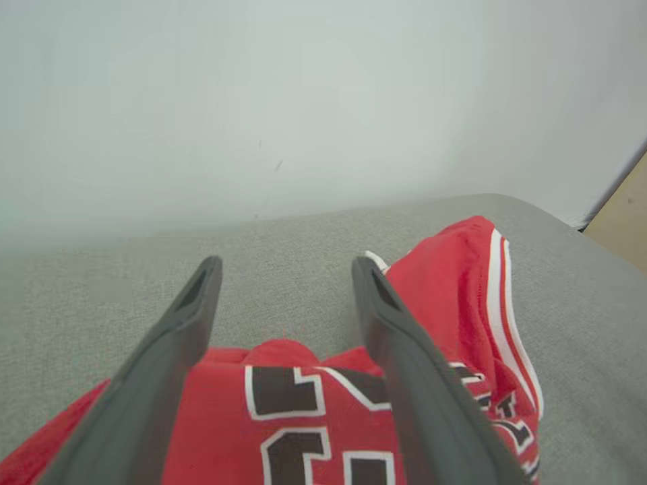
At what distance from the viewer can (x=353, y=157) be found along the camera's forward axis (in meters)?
0.528

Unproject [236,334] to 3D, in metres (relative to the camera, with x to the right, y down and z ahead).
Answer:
(-0.062, 0.065, 0.227)

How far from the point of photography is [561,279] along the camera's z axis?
0.384 meters

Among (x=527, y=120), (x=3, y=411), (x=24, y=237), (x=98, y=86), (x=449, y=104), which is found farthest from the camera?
(x=527, y=120)

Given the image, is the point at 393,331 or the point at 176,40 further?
the point at 176,40

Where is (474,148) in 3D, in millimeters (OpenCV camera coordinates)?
(286, -181, 661)

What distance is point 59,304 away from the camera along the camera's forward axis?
0.708 ft

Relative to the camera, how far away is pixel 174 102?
1.134ft

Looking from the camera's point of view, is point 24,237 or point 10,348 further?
point 24,237

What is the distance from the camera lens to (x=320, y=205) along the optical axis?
0.555 meters

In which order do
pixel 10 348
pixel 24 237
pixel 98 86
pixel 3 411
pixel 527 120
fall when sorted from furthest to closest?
pixel 527 120 > pixel 24 237 > pixel 98 86 > pixel 10 348 > pixel 3 411

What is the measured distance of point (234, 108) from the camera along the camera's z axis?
0.386 meters

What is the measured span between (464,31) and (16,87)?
22.29 inches

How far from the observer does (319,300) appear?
274 mm

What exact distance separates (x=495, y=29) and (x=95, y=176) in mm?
606

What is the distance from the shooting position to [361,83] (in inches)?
17.97

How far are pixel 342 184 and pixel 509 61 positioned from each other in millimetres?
349

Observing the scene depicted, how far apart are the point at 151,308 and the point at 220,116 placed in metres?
0.254

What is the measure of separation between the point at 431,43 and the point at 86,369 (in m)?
0.552

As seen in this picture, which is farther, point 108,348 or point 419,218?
point 419,218

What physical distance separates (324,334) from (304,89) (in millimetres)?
319

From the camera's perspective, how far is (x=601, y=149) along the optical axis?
36.47 inches

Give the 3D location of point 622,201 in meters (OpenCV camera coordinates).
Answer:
(0.886, -0.122, 1.052)
